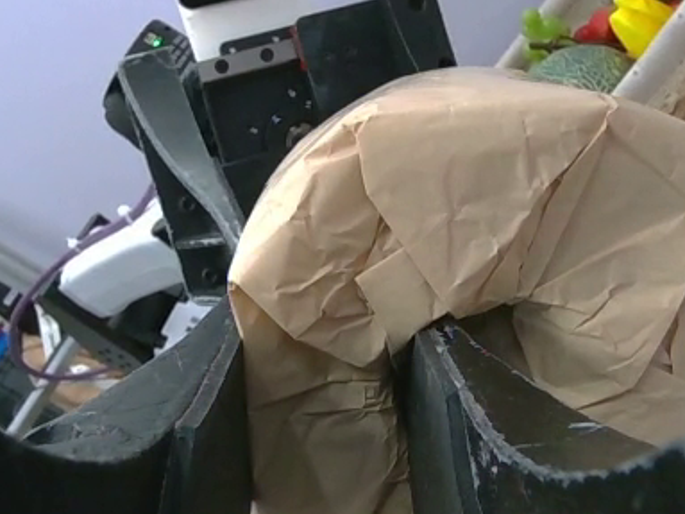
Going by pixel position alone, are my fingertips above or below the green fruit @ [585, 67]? Below.
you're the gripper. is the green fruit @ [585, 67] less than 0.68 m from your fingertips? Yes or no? Yes.
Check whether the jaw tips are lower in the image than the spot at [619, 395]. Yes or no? No.
